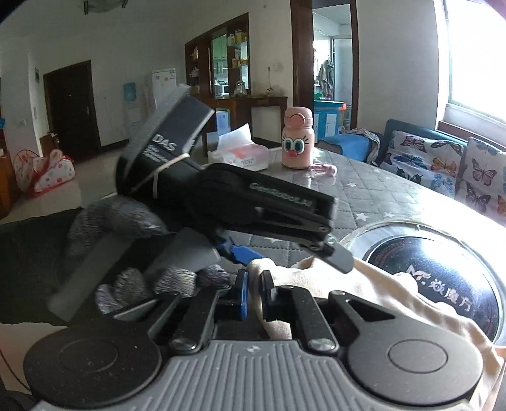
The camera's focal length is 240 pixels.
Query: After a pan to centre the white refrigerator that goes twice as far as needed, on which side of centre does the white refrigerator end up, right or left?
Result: right
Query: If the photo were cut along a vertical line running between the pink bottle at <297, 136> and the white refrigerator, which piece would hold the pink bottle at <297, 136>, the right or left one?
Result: right
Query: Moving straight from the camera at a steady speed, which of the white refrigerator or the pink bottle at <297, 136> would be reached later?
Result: the white refrigerator
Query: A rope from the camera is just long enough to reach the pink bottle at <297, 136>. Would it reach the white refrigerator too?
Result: no
